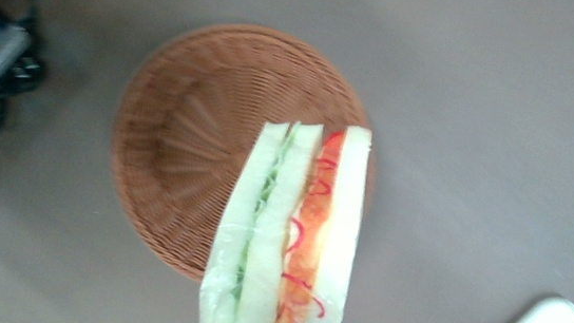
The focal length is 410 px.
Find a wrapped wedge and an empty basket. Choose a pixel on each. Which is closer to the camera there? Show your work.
Wrapped wedge: pixel (287, 278), depth ~ 13.2 cm
Empty basket: pixel (183, 162), depth ~ 49.5 cm
Depths: 13.2 < 49.5
Closer: wrapped wedge
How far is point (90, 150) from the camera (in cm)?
51.2
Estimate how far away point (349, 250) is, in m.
0.144
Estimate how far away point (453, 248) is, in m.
0.512
